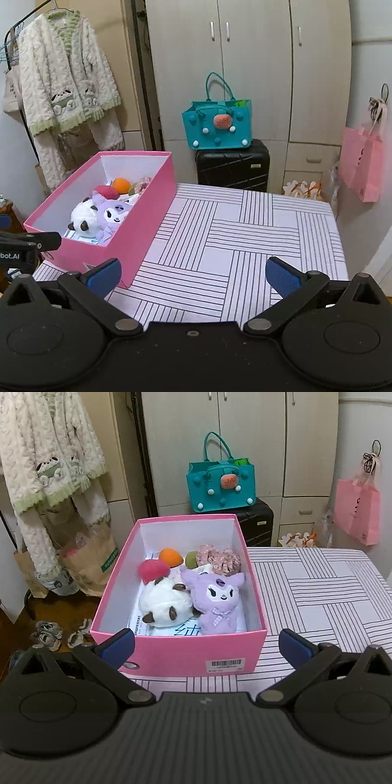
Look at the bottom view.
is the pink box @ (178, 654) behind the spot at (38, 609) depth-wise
No
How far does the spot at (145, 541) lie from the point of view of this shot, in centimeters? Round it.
48 cm.
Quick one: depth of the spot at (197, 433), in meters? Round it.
Looks like 0.87 m.
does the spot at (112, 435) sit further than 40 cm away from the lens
Yes
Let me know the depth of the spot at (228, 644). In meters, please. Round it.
I'd estimate 0.24 m.
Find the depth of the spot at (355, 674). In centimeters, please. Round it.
The depth is 6 cm.
